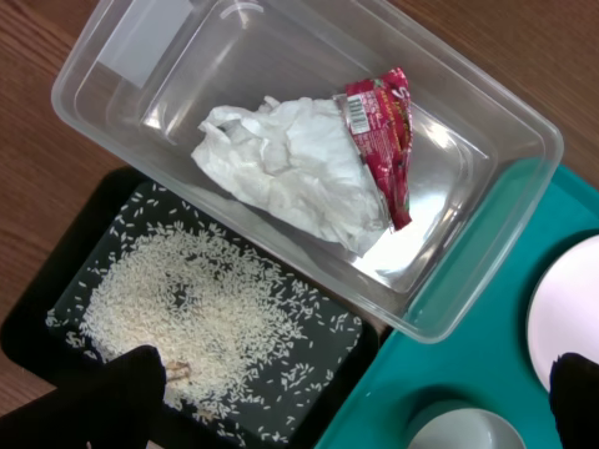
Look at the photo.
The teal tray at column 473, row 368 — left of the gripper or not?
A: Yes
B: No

B

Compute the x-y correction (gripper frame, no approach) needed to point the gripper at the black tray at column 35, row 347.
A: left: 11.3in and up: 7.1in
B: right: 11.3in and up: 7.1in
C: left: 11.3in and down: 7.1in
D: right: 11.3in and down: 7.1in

C

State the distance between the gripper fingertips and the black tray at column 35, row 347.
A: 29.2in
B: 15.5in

B

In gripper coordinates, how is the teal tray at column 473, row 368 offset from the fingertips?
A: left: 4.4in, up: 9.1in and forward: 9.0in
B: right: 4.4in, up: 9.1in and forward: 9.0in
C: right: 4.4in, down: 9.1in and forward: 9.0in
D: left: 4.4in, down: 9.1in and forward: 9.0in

C

